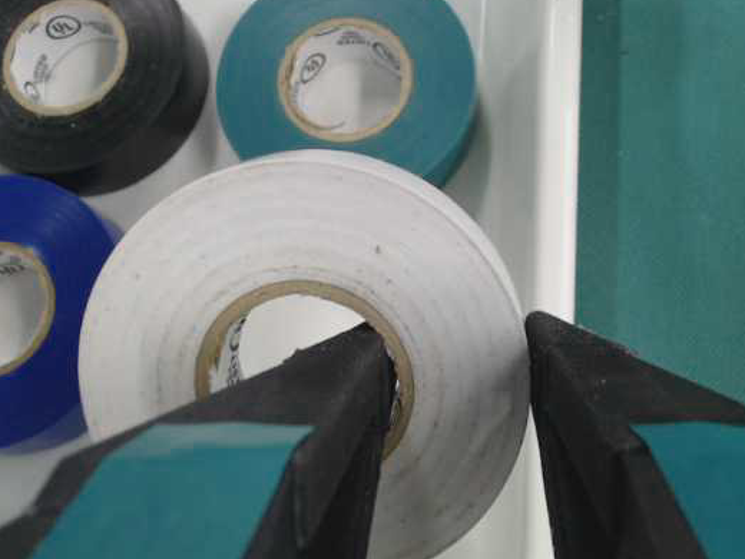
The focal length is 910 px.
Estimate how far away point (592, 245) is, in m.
0.254
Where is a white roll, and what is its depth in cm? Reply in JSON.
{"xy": [338, 225], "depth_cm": 12.6}
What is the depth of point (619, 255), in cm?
25.3
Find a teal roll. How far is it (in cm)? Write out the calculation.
Pixel: (291, 95)
Edge pixels: (224, 51), (474, 84)
Apparent size = √((474 - 224)² + (84 - 51)²) = 252 px
True size ≈ 7.1 cm
Depth = focal length × true size / apparent size = 910 × 7.1 / 252 = 25.6 cm
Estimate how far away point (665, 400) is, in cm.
11.2
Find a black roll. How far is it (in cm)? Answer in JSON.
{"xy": [93, 149], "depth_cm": 25.4}
